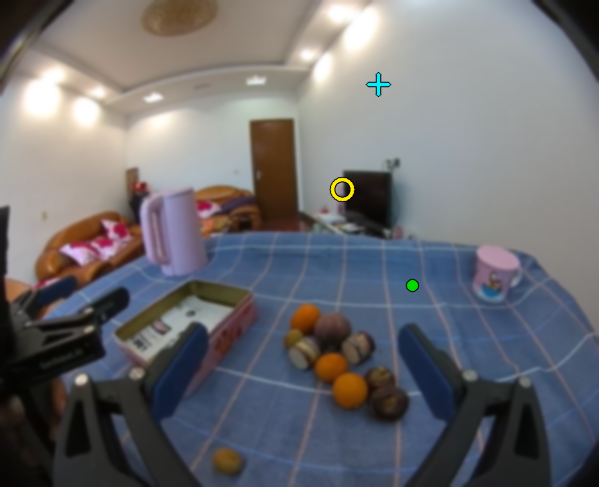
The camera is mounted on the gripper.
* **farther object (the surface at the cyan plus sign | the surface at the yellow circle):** The surface at the yellow circle.
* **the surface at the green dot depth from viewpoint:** 425 millimetres.
